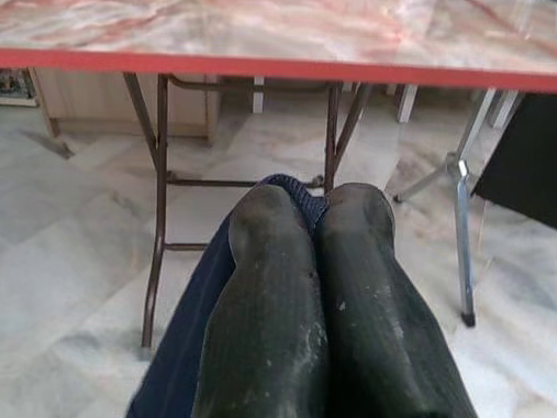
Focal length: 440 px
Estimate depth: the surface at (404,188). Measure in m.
1.477 m
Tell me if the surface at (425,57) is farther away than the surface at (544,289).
No
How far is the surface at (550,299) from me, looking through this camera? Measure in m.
1.140 m
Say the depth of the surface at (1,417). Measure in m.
0.819 m
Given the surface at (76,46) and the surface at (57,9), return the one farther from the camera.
The surface at (57,9)
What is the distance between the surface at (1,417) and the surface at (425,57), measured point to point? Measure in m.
0.939 m
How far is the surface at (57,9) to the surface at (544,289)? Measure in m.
1.254 m
